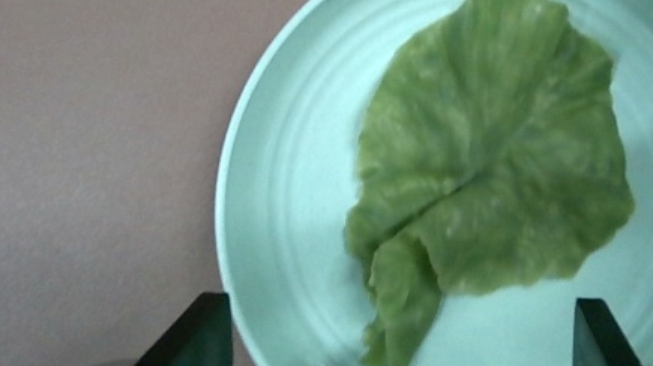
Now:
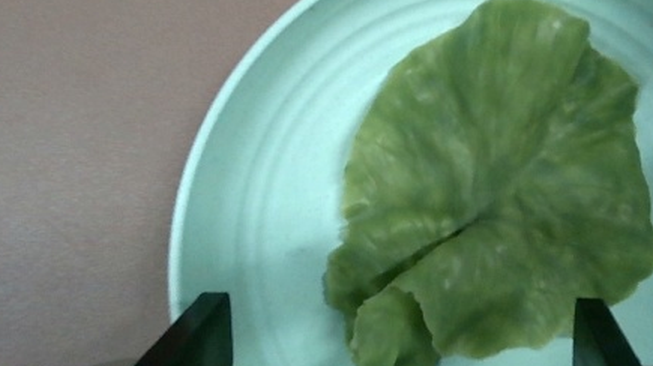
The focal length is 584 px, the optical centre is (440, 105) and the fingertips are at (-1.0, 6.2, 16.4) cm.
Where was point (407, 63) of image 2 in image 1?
[411, 45]
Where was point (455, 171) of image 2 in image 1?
[454, 137]
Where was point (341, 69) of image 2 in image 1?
[353, 51]
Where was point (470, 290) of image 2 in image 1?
[469, 237]
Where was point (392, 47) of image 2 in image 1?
[397, 30]
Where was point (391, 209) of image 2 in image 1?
[399, 171]
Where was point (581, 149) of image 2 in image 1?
[563, 116]
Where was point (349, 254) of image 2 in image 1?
[364, 210]
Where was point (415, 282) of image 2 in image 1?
[421, 231]
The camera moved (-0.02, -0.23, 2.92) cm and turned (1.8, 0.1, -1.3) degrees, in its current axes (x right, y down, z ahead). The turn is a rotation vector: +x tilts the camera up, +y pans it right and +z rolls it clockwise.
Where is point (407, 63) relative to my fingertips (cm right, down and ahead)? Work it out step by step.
In image 1: (411, 45)
Lens distortion: small
Corrected for the turn = (411, 45) rotated by (-1.8, -0.1, 1.3) degrees = (411, 63)
Parallax in x = 411 − 407 = 4 px, too small to triangulate
Estimated depth ≈ 19.2 cm
Right of the camera = (x − centre x) × depth ÷ focal length = (407 − 440) × 19.2 ÷ 584 = -1.1 cm
Down from the camera = (y − centre y) × depth ÷ focal length = (63 − 105) × 19.2 ÷ 584 = -1.4 cm
Offset = (right, down, depth) − fingertips = (-1.1, -1.4, 19.2) − (-1.0, 6.2, 16.4) = (-0.1, -7.6, 2.8) cm
Between the fingers? no
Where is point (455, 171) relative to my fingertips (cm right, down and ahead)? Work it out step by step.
In image 1: (454, 137)
Lens distortion: small
Corrected for the turn = (454, 137) rotated by (-1.8, -0.1, 1.3) degrees = (452, 156)
Parallax in y = 156 − 171 = -15 px
Pixels from centre = 156 − 105 = 51 px
Depth = (focal length × move down − pixels from centre × move ahead) ÷ parallax = (584 × (-0.23) − 51 × 2.92) ÷ (-15) = (-134.32 − 148.92) ÷ (-15) = -283.24 ÷ (-15) = 18.9 cm
Right of the camera = (x − centre x) × depth ÷ focal length = (455 − 440) × 18.9 ÷ 584 = 0.5 cm
Down from the camera = (y − centre y) × depth ÷ focal length = (171 − 105) × 18.9 ÷ 584 = 2.1 cm
Offset = (right, down, depth) − fingertips = (0.5, 2.1, 18.9) − (-1.0, 6.2, 16.4) = (1.5, -4.1, 2.5) cm
Between the fingers? no
